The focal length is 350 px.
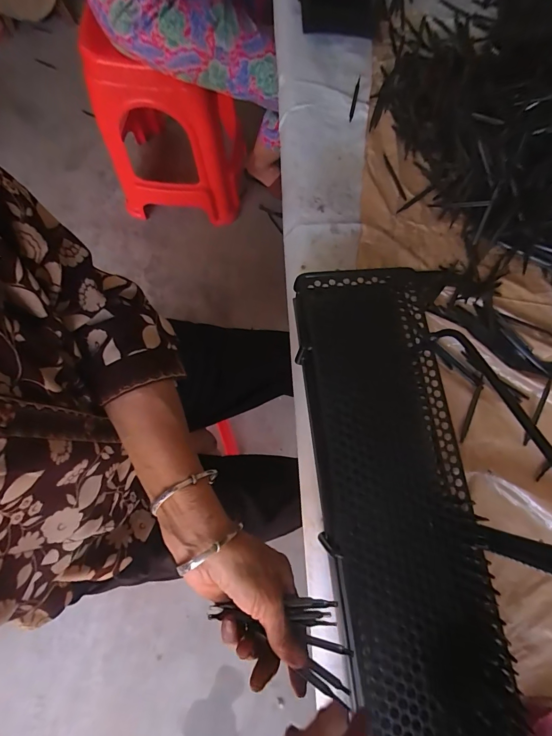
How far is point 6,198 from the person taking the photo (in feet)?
0.759

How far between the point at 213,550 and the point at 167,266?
112.3cm

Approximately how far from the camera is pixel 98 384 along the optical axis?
1.010ft

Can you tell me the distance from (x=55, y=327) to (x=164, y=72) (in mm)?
797

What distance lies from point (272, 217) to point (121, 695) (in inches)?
57.85

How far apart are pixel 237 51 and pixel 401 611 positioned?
994 mm

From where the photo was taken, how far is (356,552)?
33.7 cm

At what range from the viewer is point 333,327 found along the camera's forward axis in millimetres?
456

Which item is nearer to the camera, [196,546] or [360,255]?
[196,546]

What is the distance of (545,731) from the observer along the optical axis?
1.197 ft

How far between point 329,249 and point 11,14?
1838 mm

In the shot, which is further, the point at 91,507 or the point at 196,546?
the point at 91,507

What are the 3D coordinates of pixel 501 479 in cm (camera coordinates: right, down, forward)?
(27.3, 13.5, 42.4)

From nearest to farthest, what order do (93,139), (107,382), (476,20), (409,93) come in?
(107,382) < (409,93) < (476,20) < (93,139)

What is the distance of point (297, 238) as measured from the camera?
0.527m

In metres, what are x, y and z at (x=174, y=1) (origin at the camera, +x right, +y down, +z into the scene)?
(-0.199, -0.719, 0.688)

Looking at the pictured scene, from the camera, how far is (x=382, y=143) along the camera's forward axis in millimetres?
568

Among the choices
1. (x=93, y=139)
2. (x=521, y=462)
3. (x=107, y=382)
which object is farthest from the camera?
(x=93, y=139)

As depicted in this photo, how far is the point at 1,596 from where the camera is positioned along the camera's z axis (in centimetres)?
25.7

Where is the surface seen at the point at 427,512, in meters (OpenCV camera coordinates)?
(0.153, 0.145, 0.352)

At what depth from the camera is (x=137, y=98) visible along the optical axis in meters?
0.844

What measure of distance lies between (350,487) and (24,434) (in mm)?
283
